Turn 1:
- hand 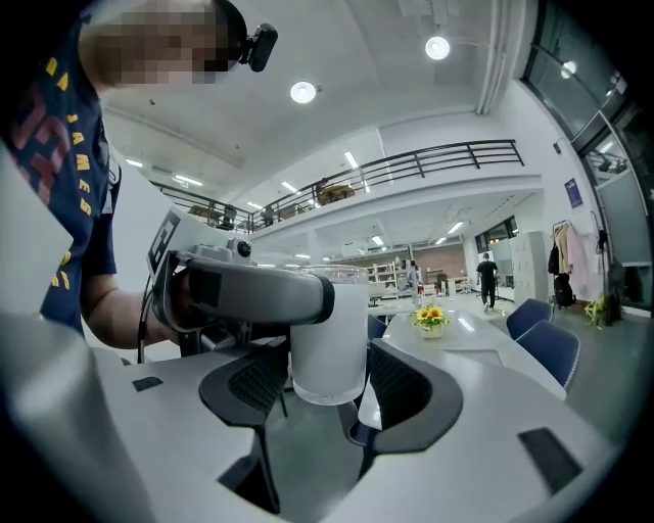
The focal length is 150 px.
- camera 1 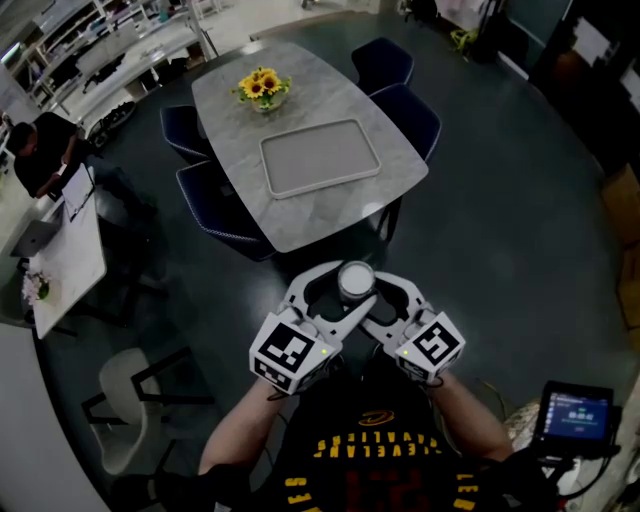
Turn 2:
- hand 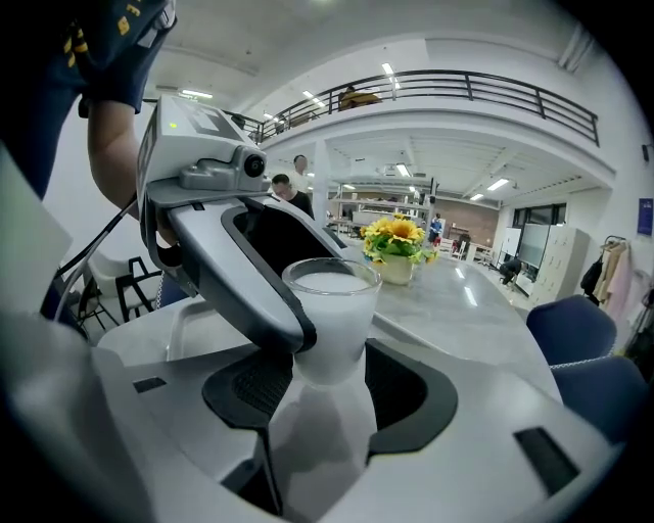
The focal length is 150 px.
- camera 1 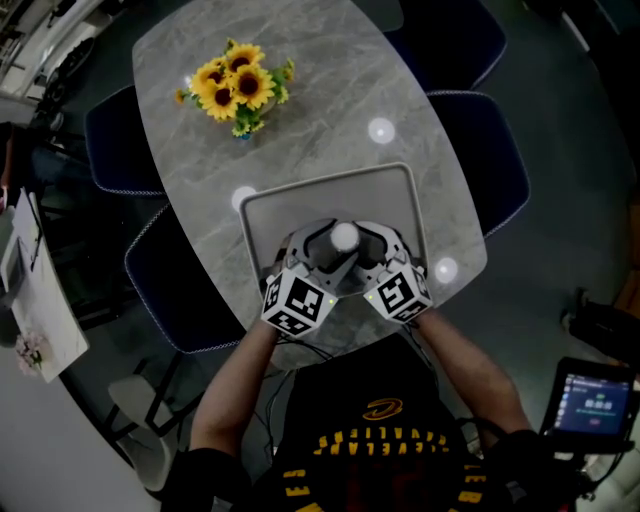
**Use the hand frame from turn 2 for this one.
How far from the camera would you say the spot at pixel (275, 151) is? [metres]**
3.25 m

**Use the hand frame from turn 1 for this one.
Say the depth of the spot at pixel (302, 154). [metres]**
3.96 m

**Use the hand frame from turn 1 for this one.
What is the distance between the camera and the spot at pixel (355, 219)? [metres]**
3.17 m

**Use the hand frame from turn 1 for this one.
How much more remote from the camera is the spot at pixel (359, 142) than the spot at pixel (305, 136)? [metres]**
0.64 m

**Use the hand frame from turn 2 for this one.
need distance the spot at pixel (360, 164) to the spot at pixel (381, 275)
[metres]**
2.55 m

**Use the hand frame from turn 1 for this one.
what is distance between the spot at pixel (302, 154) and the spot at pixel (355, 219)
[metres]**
2.71 m

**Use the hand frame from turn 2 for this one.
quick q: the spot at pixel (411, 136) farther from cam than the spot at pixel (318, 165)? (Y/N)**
N

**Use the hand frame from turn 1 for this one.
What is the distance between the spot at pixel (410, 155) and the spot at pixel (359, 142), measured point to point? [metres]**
2.32 m

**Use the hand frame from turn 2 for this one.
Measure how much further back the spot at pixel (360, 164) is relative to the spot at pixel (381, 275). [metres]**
1.88 m

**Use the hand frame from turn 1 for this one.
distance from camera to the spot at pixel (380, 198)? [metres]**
2.84 m

